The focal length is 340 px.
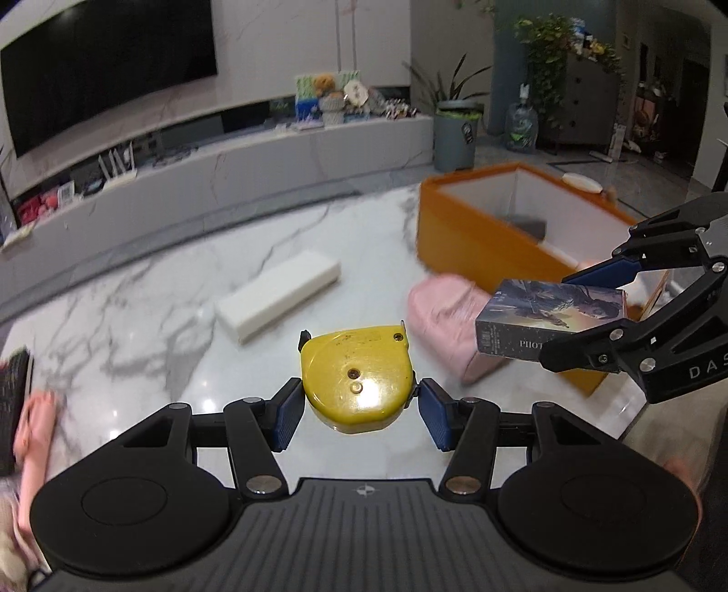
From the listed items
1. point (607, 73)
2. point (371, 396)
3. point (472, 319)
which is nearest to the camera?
point (371, 396)

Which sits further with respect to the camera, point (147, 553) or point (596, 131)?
point (596, 131)

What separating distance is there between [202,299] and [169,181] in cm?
135.4

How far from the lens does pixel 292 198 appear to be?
168.0cm

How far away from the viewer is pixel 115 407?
0.30m

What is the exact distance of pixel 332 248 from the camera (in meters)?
0.52

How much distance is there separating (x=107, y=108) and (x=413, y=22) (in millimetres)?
1862

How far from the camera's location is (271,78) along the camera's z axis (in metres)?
1.53

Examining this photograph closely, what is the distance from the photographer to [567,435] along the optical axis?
0.261ft

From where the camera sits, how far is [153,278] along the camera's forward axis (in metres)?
0.48

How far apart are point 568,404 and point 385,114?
1998mm

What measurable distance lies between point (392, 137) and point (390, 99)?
1.190 feet

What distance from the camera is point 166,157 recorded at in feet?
4.87

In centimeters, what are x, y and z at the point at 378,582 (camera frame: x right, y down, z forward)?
(0.2, 4.1, 3.8)

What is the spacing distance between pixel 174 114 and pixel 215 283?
158.1cm

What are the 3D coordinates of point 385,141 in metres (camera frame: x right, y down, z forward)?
(0.118, -0.952, 1.821)

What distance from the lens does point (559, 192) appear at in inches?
17.41

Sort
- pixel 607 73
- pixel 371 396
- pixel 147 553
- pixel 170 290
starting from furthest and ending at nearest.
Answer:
pixel 607 73 > pixel 170 290 > pixel 371 396 > pixel 147 553

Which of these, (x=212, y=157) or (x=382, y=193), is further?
(x=212, y=157)

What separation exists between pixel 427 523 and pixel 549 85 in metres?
3.08

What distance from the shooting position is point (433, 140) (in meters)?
1.94

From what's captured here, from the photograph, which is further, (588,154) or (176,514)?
(588,154)

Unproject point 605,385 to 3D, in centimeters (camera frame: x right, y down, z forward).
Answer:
(26.7, 8.8, 30.1)
